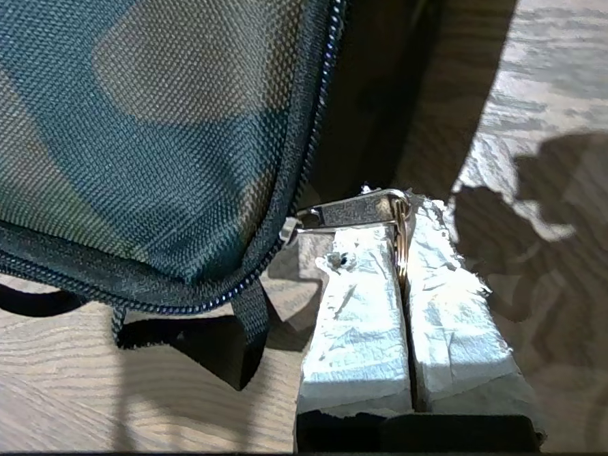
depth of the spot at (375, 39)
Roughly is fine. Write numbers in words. ten inches
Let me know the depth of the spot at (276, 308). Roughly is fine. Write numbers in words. eleven inches
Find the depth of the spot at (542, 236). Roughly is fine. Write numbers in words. nine inches
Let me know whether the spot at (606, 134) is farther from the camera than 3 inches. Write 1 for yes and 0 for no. 1
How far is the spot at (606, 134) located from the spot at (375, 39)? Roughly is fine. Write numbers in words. five inches
